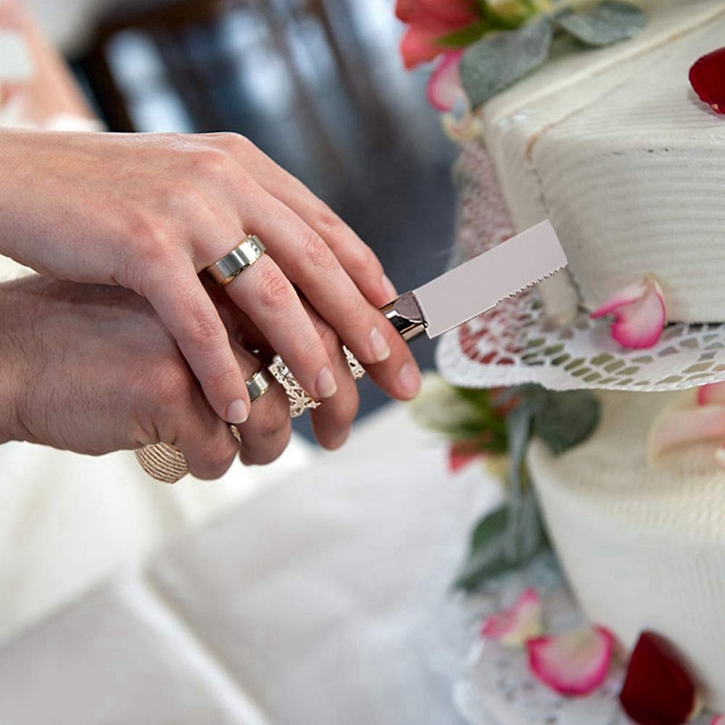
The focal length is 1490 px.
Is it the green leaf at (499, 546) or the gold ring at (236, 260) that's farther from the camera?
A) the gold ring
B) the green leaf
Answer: B
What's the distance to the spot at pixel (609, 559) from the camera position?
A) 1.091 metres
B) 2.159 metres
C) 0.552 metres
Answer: C
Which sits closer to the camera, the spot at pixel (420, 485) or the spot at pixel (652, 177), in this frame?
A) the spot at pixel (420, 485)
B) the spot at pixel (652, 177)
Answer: B
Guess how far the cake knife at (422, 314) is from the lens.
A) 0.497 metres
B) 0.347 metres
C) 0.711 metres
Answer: A
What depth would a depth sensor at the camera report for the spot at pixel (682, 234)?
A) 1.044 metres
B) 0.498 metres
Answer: B
